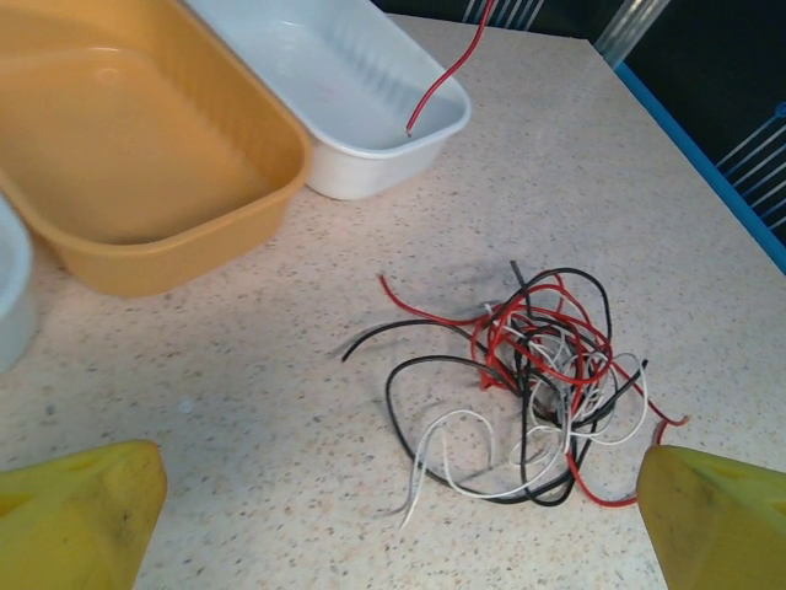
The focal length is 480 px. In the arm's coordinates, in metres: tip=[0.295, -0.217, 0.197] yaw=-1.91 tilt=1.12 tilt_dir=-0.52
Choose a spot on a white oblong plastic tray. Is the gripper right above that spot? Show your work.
White oblong plastic tray: pixel (353, 76)
Going straight down, the gripper lands at: (269, 565)
Gap right in the picture ≈ 0.012 m
Gap up in the picture ≈ 0.414 m
Picture right, in the arm's axes = (cos(yaw), sin(yaw)) = (cos(-1.91), sin(-1.91)) = (-0.333, -0.943)
Picture up, in the arm's axes = (-sin(yaw), cos(yaw)) = (0.943, -0.333)
Move = gap right × picture right + gap up × picture up = 0.012 × (-0.333, -0.943) + 0.414 × (0.943, -0.333) = (0.386, -0.149) m
New position = tip + move = (0.295, -0.217) + (0.386, -0.149) = (0.681, -0.366) m
Length of the move = √(0.386² + (-0.149)²) = 0.414 m
Lined up (within 0.02 m)? 0.414 ≥ 0.02, so no
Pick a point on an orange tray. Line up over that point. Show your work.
Orange tray: pixel (151, 159)
Going straight down, the gripper lands at: (269, 565)
Gap right in the picture ≈ -0.123 m
Gap up in the picture ≈ 0.244 m
Picture right, in the arm's axes = (cos(yaw), sin(yaw)) = (cos(-1.91), sin(-1.91)) = (-0.333, -0.943)
Picture up, in the arm's axes = (-sin(yaw), cos(yaw)) = (0.943, -0.333)
Move = gap right × picture right + gap up × picture up = -0.123 × (-0.333, -0.943) + 0.244 × (0.943, -0.333) = (0.271, 0.035) m
New position = tip + move = (0.295, -0.217) + (0.271, 0.035) = (0.566, -0.182) m
Length of the move = √(0.271² + 0.035²) = 0.273 m
Lined up already (within 0.02 m)? 0.273 ≥ 0.02, so no
